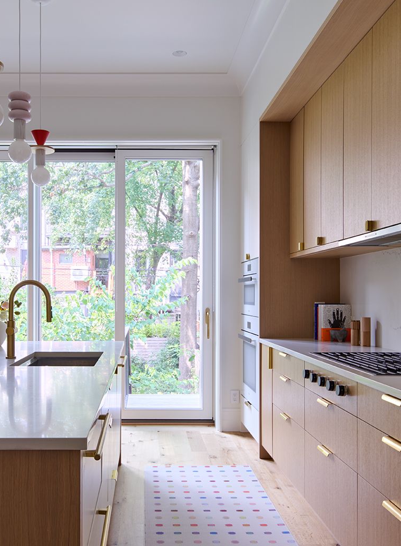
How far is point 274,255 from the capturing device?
3771mm

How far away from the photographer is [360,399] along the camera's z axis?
2.04m

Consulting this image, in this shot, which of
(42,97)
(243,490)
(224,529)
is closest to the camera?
(224,529)

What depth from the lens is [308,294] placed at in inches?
148

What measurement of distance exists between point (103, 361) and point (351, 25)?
187cm

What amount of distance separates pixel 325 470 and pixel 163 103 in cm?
330

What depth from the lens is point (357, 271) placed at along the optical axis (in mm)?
3440

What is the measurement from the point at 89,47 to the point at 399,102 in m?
2.57

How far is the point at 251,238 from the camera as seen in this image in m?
4.07

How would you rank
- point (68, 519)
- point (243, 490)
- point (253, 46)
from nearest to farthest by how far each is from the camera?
point (68, 519)
point (243, 490)
point (253, 46)

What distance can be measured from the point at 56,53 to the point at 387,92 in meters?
2.71

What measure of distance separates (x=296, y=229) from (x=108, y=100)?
2.05 m

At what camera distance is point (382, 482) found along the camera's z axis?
1.82 m

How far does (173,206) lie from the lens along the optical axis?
4.79m

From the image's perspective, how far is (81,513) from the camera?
3.93 ft

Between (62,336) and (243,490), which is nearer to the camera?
(243,490)

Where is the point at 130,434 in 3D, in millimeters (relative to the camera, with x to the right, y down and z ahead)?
(-563, 1310, 4292)

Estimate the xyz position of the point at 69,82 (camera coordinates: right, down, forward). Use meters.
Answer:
(-1.08, -1.58, 4.46)

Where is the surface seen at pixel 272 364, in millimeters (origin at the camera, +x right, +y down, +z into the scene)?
(464, 587, 3445)

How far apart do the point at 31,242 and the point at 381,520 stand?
3.71 metres

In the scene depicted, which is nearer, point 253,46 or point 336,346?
point 336,346

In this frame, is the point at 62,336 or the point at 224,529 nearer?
the point at 224,529

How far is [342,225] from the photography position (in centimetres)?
277
